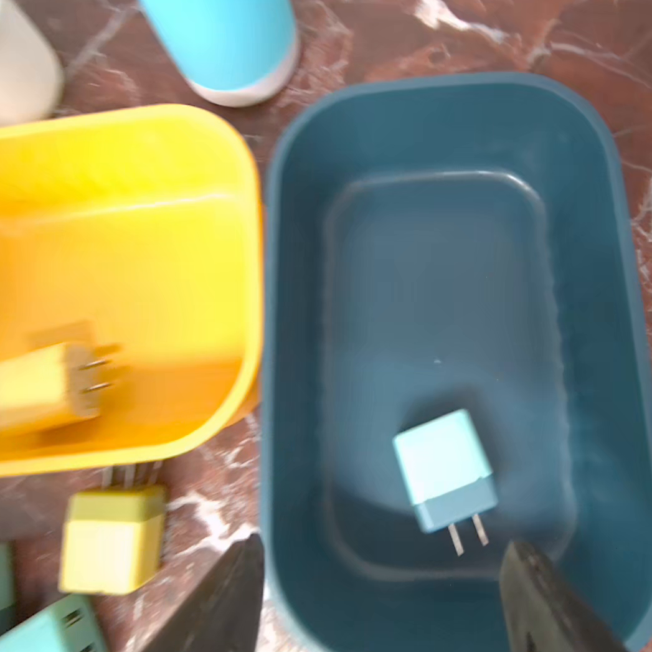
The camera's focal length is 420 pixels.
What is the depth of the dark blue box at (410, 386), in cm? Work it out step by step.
Real size ≈ 16.4 cm
Edge pixels: (262, 400), (650, 364)
Apparent size = √((650 − 262)² + (400 − 364)²) = 390 px
Distance = focal length × real size ÷ apparent size = 420 × 16.4 ÷ 390 = 17.7 cm
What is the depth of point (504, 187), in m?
0.258
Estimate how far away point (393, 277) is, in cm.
25.3
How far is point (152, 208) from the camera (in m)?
0.273
